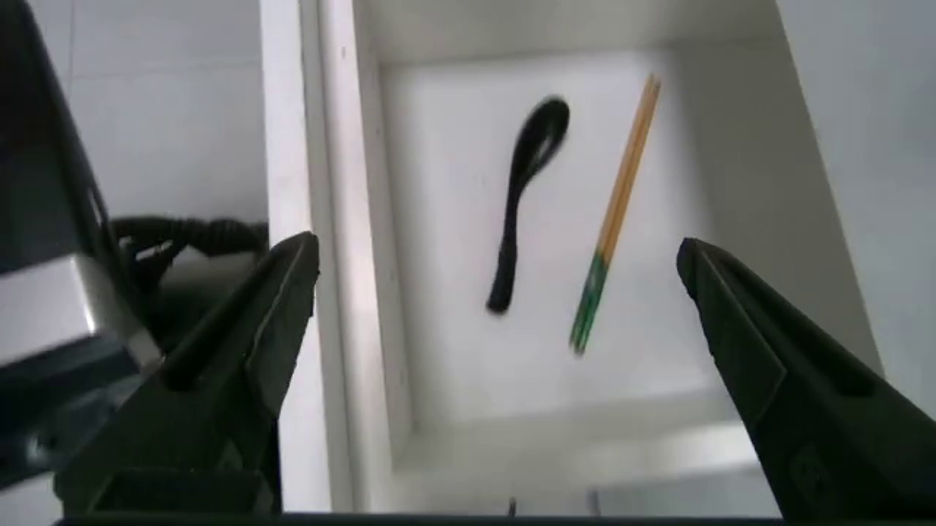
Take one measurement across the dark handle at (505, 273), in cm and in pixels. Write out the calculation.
Actual size ≈ 5.4 cm
Endpoints: (496, 313), (514, 238)
Size in the image = √((514 - 496)² + (313 - 238)²) = 77 px
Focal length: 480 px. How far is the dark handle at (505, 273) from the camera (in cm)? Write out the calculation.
Depth = focal length · actual size / size in the image = 480 · 5.4 / 77 = 33.7 cm
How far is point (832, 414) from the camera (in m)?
0.074
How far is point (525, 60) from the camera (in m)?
0.367
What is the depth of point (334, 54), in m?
0.257
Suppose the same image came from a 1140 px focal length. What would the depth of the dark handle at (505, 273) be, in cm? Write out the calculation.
Depth = focal length · actual size / size in the image = 1140 · 5.4 / 77 = 79.9 cm
